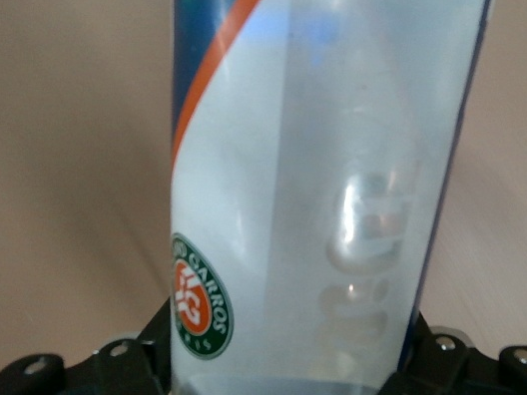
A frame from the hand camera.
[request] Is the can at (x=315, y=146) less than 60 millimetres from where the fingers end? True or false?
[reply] False
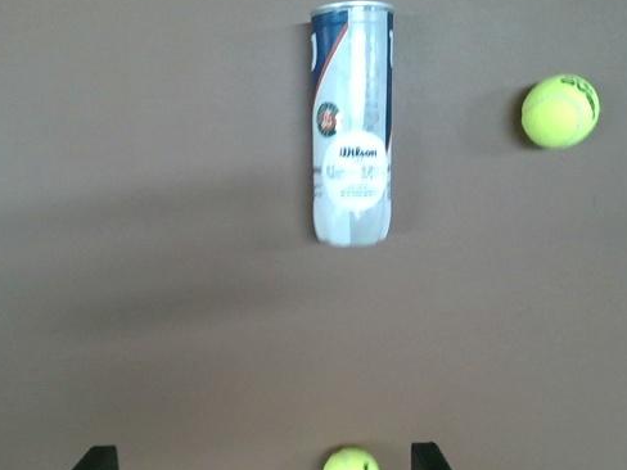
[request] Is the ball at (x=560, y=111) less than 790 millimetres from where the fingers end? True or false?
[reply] True
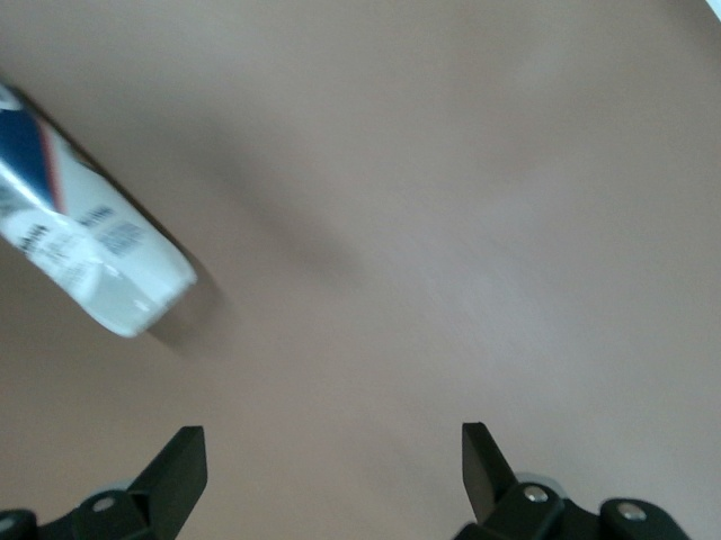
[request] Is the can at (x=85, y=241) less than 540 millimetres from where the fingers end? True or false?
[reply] True
